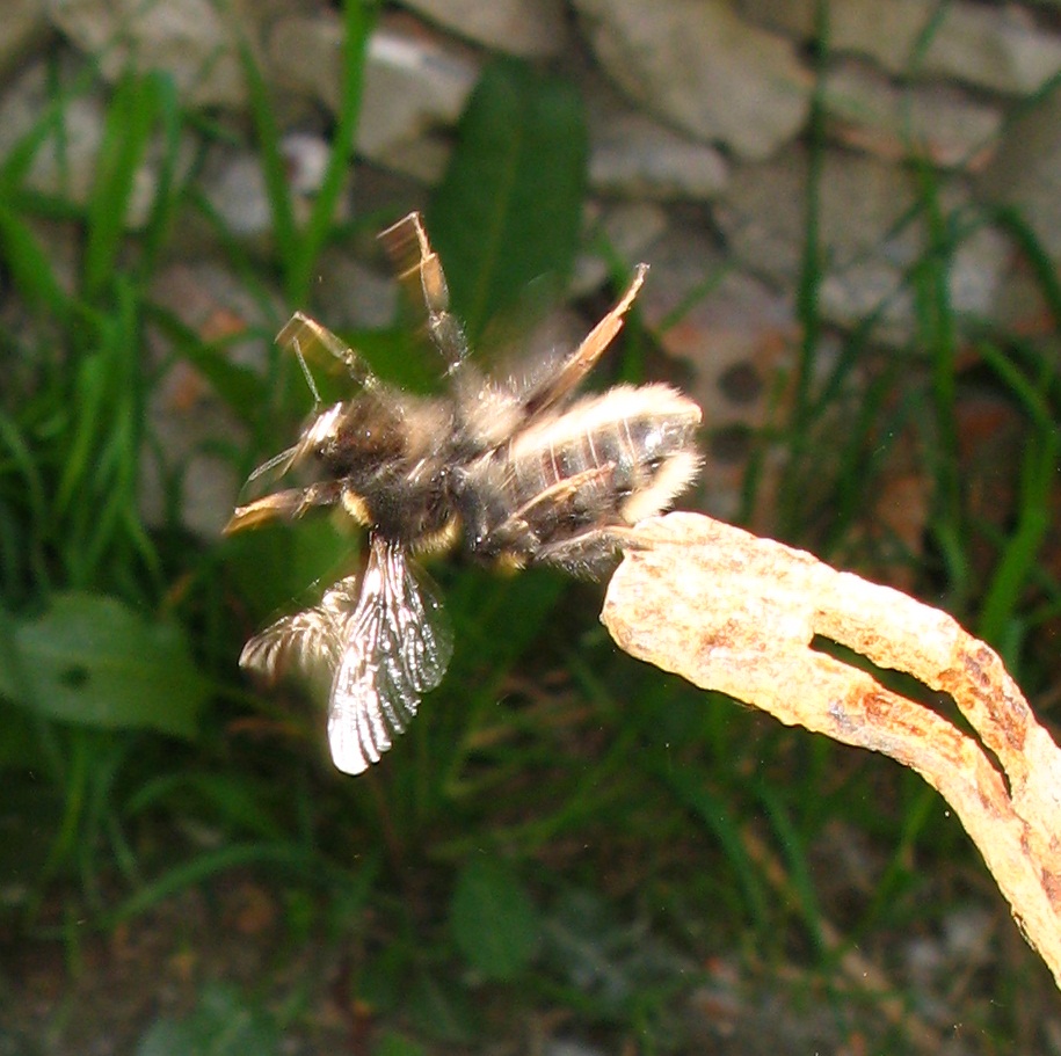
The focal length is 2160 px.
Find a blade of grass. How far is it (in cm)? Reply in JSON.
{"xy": [118, 176], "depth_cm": 27.4}
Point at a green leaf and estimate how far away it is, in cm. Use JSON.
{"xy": [511, 189], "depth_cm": 27.3}
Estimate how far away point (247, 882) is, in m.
0.29
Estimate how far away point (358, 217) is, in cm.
29.8
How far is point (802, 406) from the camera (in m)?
0.30
